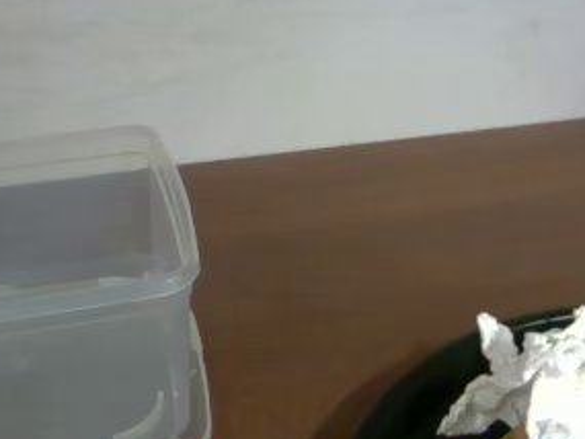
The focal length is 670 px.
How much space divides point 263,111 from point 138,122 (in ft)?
0.380

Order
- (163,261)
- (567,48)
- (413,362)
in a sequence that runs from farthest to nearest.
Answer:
(567,48) → (413,362) → (163,261)

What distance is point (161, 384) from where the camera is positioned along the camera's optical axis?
30.0cm

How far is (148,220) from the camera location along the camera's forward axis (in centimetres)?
43.8

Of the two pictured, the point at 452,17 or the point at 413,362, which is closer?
the point at 413,362

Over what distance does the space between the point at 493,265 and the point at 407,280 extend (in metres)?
0.063

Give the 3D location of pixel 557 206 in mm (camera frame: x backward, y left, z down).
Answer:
(-553, -204, -10)

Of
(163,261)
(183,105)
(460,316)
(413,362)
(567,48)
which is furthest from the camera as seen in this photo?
(567,48)

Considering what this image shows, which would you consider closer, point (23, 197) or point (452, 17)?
point (23, 197)

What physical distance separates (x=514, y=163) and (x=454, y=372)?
1.057 feet

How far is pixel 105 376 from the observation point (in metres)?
0.285

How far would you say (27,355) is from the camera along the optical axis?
264mm

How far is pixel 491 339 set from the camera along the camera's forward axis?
0.356 m

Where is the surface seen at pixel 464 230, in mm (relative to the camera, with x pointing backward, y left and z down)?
(-519, -126, 9)

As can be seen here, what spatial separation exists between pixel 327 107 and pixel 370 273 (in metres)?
0.226

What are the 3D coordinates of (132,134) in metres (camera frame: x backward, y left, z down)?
(-0.414, 0.102, -0.054)

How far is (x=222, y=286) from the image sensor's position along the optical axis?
44.8 centimetres

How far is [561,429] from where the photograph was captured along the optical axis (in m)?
0.278

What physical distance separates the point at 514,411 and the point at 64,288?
28.5cm

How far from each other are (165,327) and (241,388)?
10.1 cm

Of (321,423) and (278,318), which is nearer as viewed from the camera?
(321,423)

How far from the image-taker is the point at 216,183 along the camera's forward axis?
23.19 inches

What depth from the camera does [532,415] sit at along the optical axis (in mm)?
280
